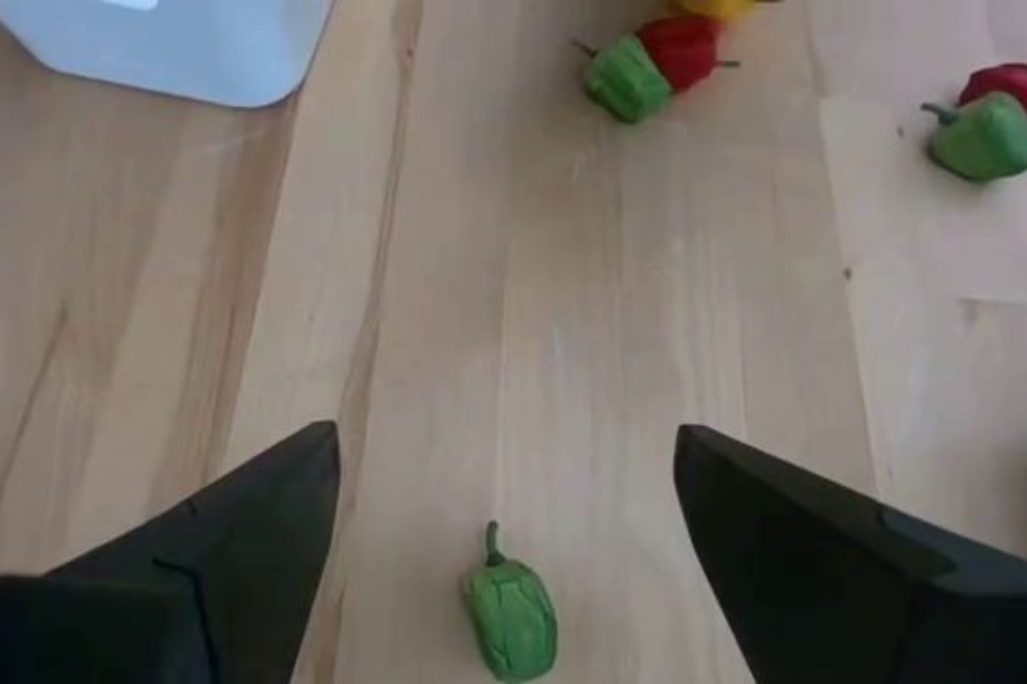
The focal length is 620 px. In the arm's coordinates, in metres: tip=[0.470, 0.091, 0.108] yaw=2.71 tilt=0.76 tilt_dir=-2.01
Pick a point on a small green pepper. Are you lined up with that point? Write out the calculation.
Small green pepper: at (986, 143)
Spot straight below the gripper: (480, 528)
Offset right in the picture ≈ 0.214 m
Offset up in the picture ≈ 0.157 m
Picture right, in the arm's axes = (cos(yaw), sin(yaw)) = (cos(2.71), sin(2.71)) = (-0.908, 0.418)
Picture up, in the arm's axes = (-sin(yaw), cos(yaw)) = (-0.418, -0.908)
Move = offset right × picture right + offset up × picture up = 0.214 × (-0.908, 0.418) + 0.157 × (-0.418, -0.908) = (-0.260, -0.053) m
New position = tip + move = (0.470, 0.091) + (-0.260, -0.053) = (0.210, 0.038) m
Length of the move = √((-0.260)² + (-0.053)²) = 0.265 m
Lined up (within 0.02 m)? 0.265 ≥ 0.02, so no
